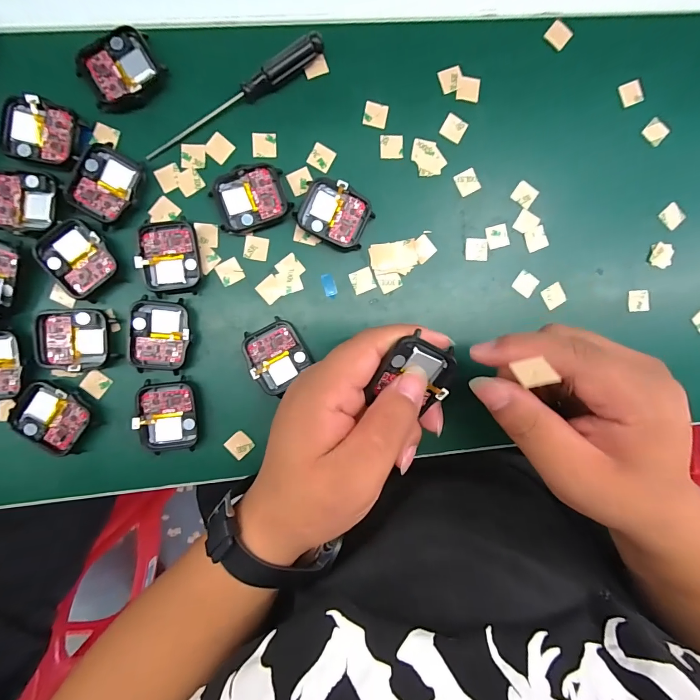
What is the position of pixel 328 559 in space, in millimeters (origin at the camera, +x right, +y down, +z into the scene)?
(-13, 125, 215)

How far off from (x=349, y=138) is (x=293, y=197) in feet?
0.183

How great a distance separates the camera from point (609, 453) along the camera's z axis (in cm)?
16.8

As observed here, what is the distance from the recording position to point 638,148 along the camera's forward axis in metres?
0.262

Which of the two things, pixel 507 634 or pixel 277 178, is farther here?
pixel 277 178

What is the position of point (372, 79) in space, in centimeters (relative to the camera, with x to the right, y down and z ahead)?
(1.5, -18.3, 24.5)

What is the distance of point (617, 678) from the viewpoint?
6.66 inches

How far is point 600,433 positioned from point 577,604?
11.3 centimetres

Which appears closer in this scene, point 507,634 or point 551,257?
point 507,634

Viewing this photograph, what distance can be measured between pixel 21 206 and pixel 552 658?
38.7cm

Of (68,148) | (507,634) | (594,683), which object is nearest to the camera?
(594,683)

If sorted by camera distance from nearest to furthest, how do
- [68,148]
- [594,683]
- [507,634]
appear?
1. [594,683]
2. [507,634]
3. [68,148]

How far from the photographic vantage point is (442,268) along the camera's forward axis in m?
0.253

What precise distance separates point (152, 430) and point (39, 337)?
0.089m

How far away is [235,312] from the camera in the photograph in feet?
0.797

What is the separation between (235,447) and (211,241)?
0.455ft

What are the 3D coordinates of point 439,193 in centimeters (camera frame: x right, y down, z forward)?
(6.3, -10.9, 25.2)

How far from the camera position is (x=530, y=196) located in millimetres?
255

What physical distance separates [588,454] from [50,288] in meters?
0.322

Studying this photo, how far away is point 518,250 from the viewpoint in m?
0.258

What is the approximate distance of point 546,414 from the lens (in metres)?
0.171

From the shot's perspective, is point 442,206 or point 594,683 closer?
point 594,683

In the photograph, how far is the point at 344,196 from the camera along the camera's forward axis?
23.8 cm
